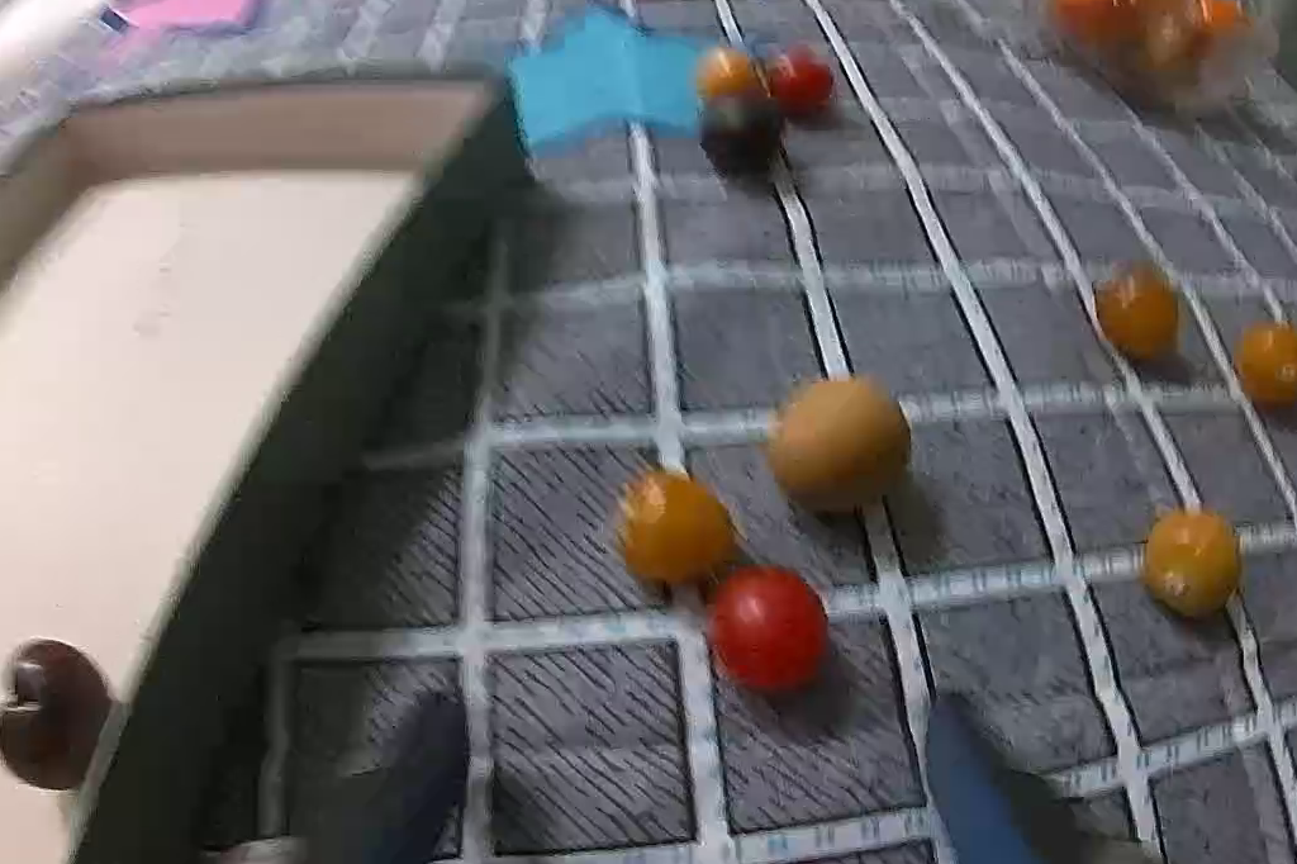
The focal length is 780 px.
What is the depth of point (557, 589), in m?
0.144
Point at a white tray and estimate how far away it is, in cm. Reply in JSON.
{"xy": [55, 418], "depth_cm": 16.0}
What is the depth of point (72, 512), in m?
0.145
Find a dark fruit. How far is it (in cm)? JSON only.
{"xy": [51, 712], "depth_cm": 10.1}
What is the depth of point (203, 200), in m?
0.207
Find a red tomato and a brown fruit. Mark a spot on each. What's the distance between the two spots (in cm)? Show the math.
Red tomato: pixel (766, 627), depth ≈ 12.4 cm
Brown fruit: pixel (840, 444), depth ≈ 13.8 cm
Offset in the image plane ≈ 3.4 cm
Depth offset = 13.8 - 12.4 = 1.4 cm
Total distance = sqrt(offset in the image plane^2 + depth offset^2) = sqrt(3.4^2 + 1.4^2) = 3.7 cm
